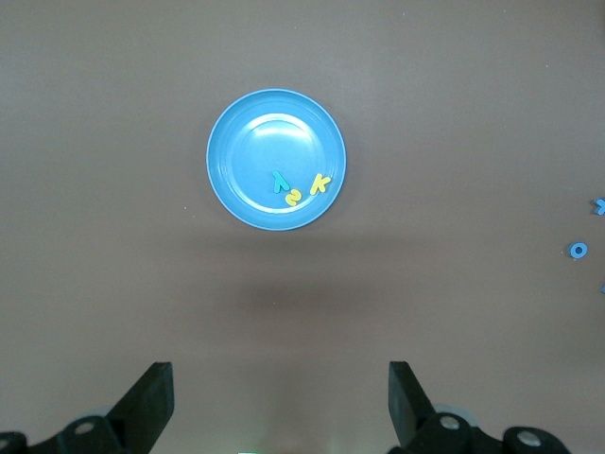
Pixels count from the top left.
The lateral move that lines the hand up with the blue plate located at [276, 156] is 0.03 metres left.
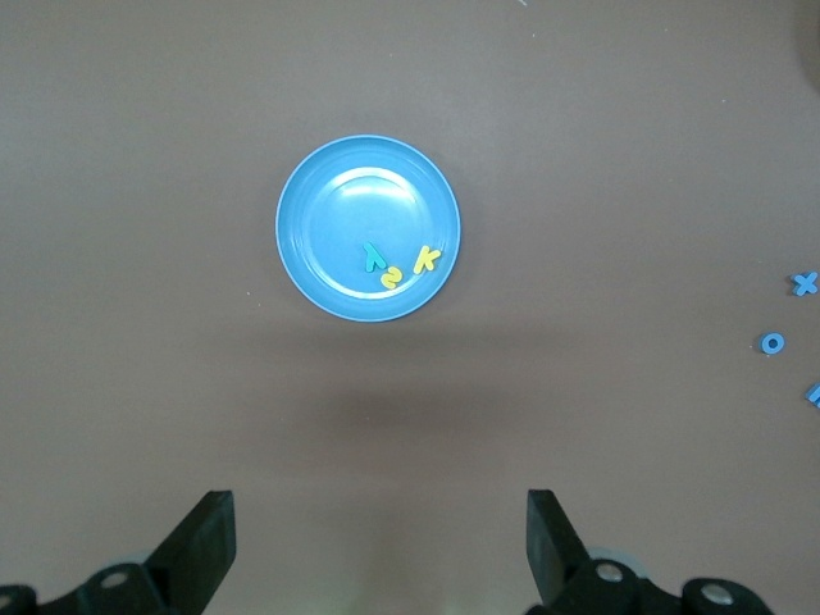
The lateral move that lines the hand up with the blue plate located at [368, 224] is 0.04 metres left.
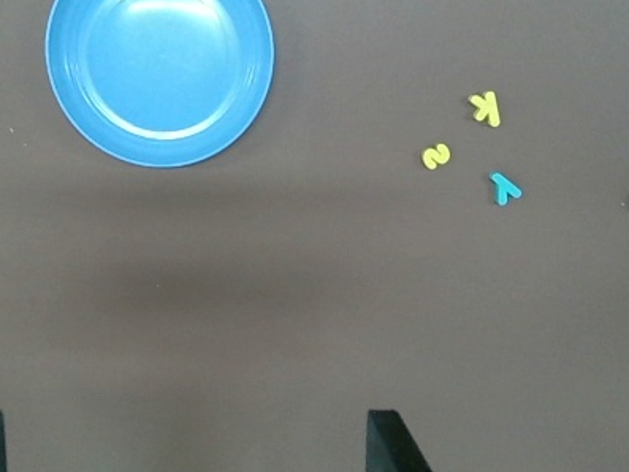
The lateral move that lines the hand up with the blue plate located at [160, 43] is 0.05 metres left.
